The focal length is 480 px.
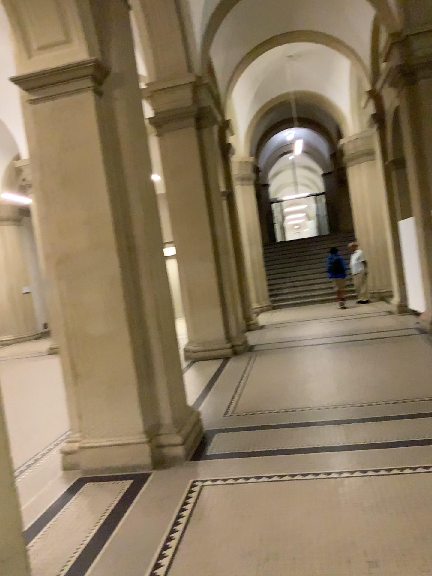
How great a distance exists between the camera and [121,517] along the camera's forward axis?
308 centimetres

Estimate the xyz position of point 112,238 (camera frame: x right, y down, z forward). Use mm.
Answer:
(-831, -381, 3807)

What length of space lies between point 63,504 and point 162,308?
1662 mm

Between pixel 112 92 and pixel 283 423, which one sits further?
pixel 283 423

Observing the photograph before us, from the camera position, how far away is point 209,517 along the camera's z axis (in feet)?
9.50

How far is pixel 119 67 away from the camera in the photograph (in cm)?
396

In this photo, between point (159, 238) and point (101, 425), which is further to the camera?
point (159, 238)

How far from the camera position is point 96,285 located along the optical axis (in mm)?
3807

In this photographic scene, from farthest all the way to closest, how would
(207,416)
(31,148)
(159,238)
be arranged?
1. (207,416)
2. (159,238)
3. (31,148)

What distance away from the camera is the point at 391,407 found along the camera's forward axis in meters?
4.39

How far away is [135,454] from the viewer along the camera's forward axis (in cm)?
384

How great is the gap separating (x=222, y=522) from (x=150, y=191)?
2609 millimetres

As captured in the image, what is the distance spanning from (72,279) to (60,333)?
470 millimetres

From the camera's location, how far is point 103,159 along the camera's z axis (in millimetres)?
3799

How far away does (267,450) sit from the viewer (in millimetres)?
3863

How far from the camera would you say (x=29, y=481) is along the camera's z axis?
3793 mm

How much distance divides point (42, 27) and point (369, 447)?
13.3 feet

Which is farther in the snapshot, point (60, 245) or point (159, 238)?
point (159, 238)

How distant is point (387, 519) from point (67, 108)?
360 centimetres

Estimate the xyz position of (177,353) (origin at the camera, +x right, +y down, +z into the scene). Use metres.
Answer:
(-0.36, 0.62, 4.41)

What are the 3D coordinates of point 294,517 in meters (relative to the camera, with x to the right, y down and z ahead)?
(0.45, 1.34, 2.77)

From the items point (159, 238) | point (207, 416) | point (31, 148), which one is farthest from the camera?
point (207, 416)

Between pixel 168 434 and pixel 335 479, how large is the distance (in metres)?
1.42
